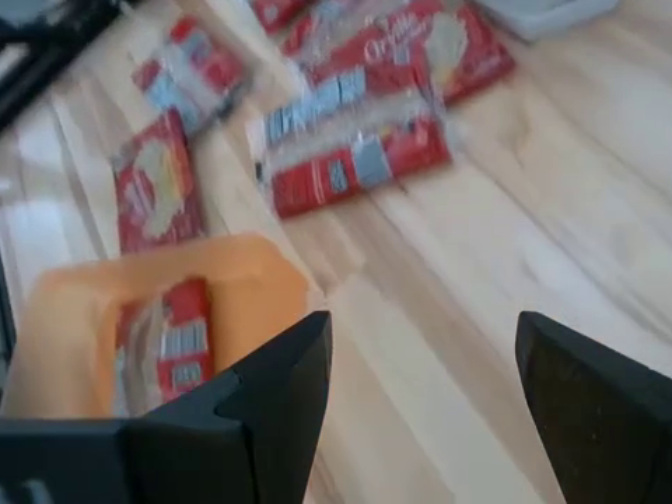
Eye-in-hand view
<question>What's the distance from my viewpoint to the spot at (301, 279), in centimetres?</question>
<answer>about 38.0 cm</answer>
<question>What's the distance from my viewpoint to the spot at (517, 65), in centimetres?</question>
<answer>about 34.9 cm</answer>
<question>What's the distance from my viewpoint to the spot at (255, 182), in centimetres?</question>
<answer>about 44.0 cm</answer>
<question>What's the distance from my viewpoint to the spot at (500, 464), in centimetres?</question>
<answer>about 26.8 cm</answer>
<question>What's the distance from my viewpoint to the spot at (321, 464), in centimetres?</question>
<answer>about 32.3 cm</answer>
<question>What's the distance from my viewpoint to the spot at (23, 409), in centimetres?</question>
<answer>about 41.5 cm</answer>
